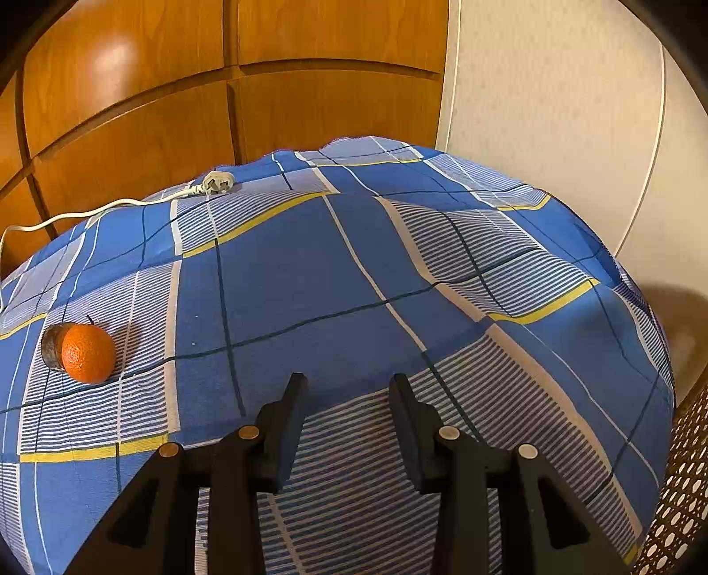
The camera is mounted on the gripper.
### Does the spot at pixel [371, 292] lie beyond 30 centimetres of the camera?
No

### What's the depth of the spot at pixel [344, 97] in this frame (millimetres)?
357 millimetres

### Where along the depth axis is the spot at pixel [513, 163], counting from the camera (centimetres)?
35.5 centimetres

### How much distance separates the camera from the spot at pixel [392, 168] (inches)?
13.2 inches

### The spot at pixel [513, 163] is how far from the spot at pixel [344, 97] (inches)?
12.1 inches

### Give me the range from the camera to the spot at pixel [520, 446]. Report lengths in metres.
0.064 metres

